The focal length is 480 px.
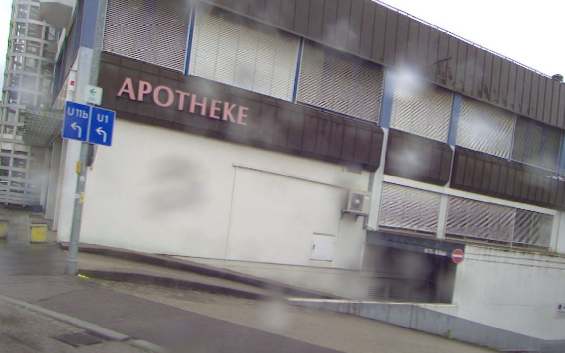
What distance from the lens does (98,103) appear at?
8.87 meters

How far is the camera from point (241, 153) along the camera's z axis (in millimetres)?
15190

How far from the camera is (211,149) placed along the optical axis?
580 inches

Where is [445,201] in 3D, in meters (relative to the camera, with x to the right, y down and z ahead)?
(6.53, 0.97, 19.24)

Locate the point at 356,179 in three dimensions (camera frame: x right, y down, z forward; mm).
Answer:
(2651, 108, 17275)

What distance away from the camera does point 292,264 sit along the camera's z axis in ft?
52.4

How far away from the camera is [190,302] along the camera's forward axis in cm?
816

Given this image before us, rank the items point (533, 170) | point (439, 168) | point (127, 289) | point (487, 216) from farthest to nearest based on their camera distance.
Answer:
point (533, 170) > point (487, 216) > point (439, 168) > point (127, 289)

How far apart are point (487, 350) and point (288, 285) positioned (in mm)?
6356

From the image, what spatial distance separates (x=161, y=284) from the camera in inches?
366

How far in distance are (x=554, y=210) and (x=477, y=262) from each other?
11.4 metres

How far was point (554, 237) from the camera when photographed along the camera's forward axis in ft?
74.6

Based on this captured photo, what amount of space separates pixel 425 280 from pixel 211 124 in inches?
412

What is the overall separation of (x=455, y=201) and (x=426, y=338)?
9.72 metres

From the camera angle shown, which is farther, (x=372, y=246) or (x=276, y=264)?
(x=372, y=246)

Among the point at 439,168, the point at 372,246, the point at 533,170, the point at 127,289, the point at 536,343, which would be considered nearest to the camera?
the point at 127,289

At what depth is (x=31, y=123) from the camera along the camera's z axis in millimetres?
14913

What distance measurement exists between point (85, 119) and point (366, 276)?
11.8 m

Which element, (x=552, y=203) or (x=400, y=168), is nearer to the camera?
(x=400, y=168)

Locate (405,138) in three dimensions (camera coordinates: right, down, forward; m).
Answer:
(4.46, -1.34, 17.72)

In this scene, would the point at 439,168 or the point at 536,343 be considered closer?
the point at 536,343

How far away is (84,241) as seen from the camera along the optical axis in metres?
13.0

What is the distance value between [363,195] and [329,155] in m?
1.84
